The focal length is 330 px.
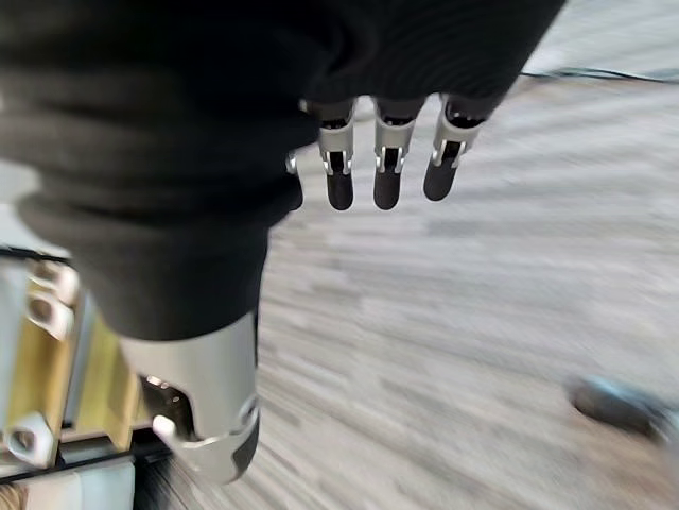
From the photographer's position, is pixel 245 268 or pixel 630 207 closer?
pixel 245 268

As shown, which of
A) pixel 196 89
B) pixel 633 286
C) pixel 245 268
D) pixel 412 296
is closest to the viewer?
pixel 196 89

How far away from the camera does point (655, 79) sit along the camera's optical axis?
50.6 cm

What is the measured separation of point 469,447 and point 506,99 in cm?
67.1

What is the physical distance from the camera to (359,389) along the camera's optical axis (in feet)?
2.541

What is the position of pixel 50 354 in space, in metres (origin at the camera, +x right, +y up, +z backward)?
(-0.805, -0.245, -0.975)

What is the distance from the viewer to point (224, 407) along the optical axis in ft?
0.238

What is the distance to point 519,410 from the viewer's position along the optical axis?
0.561 metres

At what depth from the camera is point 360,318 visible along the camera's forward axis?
0.803 meters

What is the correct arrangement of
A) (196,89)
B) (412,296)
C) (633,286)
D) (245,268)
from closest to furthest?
(196,89), (245,268), (633,286), (412,296)

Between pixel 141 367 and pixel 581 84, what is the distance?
0.783m

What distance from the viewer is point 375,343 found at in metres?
0.765

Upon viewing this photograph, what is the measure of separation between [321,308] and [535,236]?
0.510 meters

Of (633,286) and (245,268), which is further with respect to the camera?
(633,286)

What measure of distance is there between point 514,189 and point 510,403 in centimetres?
38.5

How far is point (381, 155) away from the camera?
15.3 cm

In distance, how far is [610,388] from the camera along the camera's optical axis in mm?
487

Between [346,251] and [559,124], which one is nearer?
[559,124]

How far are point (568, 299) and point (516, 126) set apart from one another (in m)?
0.338

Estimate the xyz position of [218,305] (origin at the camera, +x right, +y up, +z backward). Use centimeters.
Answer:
(-2.0, -0.7, -6.3)

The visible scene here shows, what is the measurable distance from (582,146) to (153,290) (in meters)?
0.719

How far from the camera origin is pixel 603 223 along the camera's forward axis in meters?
0.527

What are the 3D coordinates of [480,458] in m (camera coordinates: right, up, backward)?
(0.277, -0.332, -0.588)
